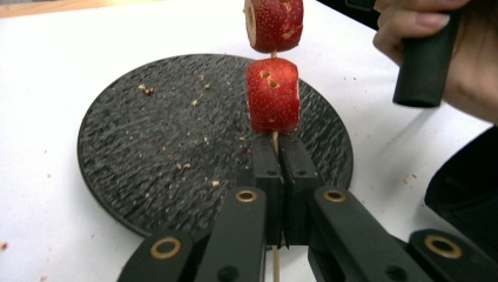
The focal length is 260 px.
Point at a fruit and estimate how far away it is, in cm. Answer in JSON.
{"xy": [271, 73], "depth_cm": 8.8}
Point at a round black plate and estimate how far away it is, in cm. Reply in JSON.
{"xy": [165, 140], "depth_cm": 19.8}
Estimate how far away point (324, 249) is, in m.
0.069
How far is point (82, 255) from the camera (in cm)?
14.5
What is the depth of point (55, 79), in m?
0.243
